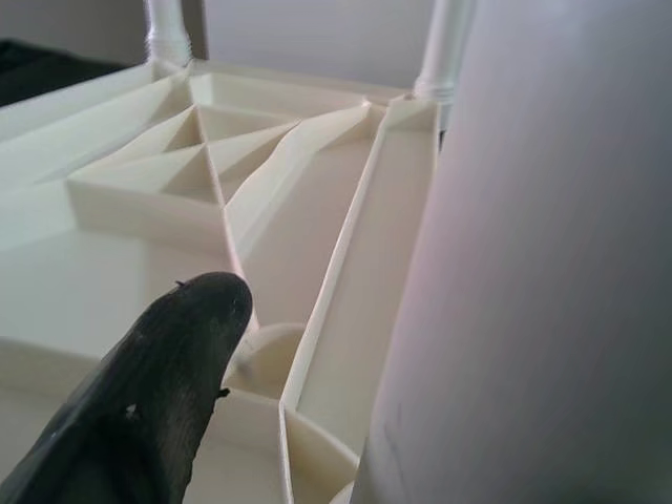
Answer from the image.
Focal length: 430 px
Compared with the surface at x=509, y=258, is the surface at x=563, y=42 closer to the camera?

no

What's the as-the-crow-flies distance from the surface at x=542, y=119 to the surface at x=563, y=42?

approx. 3.6 centimetres

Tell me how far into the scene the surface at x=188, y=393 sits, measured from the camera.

approx. 6.8 centimetres

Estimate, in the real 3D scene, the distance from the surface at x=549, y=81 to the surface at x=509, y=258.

approx. 2.9 centimetres

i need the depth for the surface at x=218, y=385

approx. 8.0 centimetres

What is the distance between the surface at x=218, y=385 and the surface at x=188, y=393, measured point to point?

approx. 1.2 centimetres

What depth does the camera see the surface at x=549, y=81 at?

approx. 6.8 centimetres

